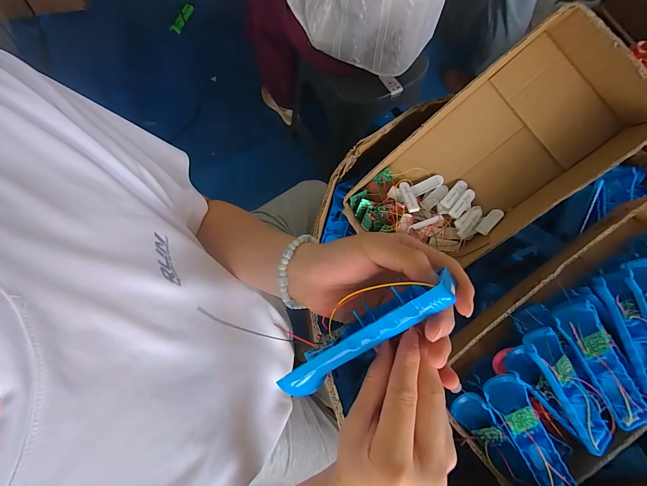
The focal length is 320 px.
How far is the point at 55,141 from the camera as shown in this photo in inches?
7.61

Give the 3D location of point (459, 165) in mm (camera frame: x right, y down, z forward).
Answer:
(248, -141, 575)

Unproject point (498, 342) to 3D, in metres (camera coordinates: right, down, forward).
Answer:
(0.272, 0.155, 0.491)

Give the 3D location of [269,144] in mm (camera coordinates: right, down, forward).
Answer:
(-262, -475, 1516)

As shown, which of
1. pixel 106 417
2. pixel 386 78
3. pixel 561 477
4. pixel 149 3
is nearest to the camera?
pixel 106 417

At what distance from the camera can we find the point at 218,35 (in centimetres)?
152.7

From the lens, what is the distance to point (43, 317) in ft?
0.504

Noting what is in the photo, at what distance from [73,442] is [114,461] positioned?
0.030 metres

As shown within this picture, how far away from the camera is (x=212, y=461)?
0.249m

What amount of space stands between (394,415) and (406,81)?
923 mm

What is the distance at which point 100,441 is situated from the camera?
0.168 meters

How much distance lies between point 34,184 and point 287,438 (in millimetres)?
547

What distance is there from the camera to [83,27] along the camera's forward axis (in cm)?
151.6

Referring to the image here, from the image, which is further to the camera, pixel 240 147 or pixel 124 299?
pixel 240 147

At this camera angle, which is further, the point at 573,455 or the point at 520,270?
the point at 520,270

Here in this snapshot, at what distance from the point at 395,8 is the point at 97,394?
798mm

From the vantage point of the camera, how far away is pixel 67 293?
168 mm

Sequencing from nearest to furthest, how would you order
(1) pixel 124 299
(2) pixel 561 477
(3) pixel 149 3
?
(1) pixel 124 299 < (2) pixel 561 477 < (3) pixel 149 3

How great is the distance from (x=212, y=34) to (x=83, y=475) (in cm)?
183.5

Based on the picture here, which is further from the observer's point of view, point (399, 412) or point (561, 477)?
point (561, 477)

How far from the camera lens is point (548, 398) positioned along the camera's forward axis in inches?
17.21

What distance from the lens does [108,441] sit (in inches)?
6.79

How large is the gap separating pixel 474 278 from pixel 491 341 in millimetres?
120
